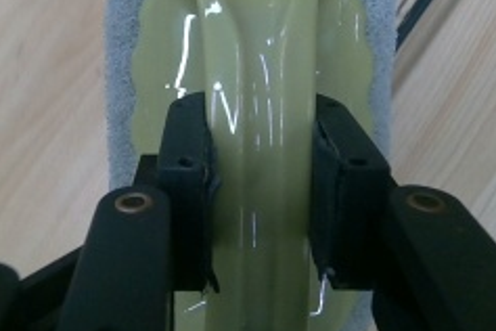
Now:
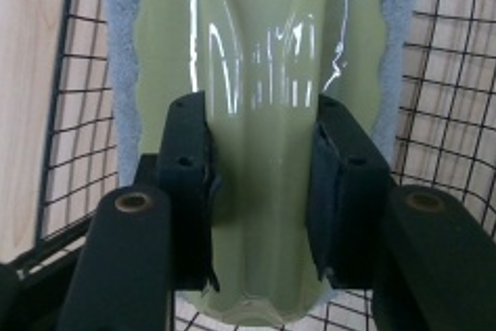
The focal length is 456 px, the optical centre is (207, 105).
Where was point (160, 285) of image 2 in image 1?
on the gripper
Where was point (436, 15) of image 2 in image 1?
out of view
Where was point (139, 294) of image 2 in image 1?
on the gripper
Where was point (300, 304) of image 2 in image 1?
on the gripper
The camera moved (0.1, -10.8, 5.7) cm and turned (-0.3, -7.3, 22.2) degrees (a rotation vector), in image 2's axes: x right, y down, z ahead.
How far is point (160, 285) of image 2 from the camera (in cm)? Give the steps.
In image 1: it moves with the camera, so can't triangulate
Depth ≈ 5.5 cm
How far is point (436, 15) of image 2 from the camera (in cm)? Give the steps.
In image 1: out of view, so can't triangulate
Depth ≈ 17.9 cm
